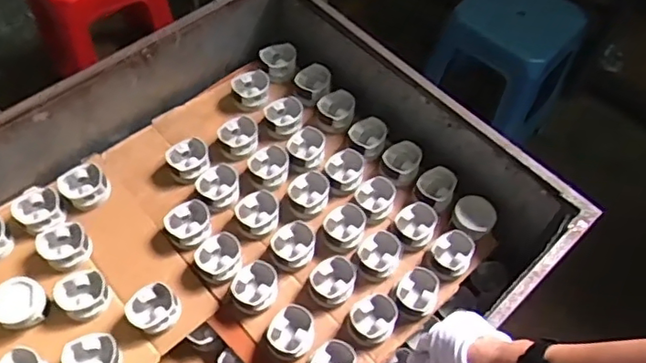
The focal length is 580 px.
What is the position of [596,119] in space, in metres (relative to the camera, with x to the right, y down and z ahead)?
(0.833, -0.188, 1.763)

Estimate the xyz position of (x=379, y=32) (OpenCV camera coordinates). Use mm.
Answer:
(198, -525, 2037)

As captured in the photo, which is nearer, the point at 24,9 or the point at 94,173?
the point at 94,173

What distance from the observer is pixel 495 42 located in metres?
1.49

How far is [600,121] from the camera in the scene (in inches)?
69.18

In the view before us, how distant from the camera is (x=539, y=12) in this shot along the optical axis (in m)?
1.47

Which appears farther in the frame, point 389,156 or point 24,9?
point 24,9

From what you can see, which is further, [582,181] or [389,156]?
[582,181]

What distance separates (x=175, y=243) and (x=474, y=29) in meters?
0.92

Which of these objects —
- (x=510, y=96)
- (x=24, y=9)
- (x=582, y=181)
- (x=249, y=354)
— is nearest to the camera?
(x=249, y=354)

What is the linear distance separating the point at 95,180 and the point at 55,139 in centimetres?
9.9

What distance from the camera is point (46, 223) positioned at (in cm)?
98.3

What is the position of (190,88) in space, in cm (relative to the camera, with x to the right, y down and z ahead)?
(-27.2, -18.9, 118.3)

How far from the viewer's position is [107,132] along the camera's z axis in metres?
1.10

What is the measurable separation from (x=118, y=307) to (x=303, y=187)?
1.218 feet

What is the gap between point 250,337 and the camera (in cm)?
92.9

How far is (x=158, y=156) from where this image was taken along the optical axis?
1.11 meters

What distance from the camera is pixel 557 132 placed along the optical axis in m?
1.79

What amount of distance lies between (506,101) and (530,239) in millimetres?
526

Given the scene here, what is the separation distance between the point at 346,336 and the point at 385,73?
47.8 centimetres

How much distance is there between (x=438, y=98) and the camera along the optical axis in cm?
102.1

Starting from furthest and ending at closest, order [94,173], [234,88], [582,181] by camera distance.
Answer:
[582,181]
[234,88]
[94,173]

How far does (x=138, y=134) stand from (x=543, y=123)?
49.40 inches
